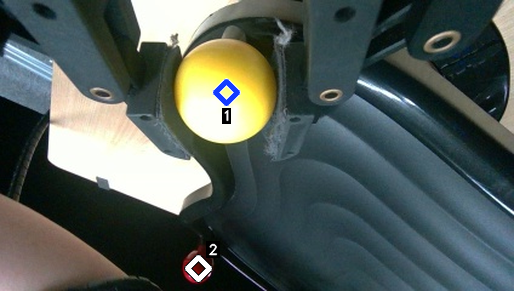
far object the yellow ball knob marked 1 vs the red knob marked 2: The red knob.
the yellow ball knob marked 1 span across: 2.9 cm.
